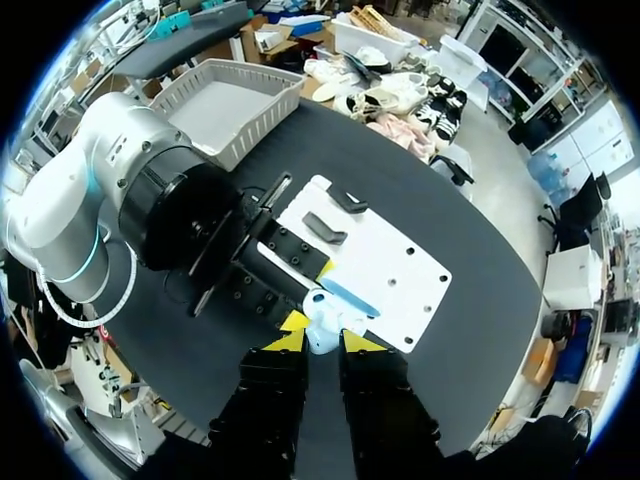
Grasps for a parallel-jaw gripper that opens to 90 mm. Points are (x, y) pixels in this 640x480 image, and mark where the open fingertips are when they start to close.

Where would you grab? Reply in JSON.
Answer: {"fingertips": [[314, 244], [330, 221]]}

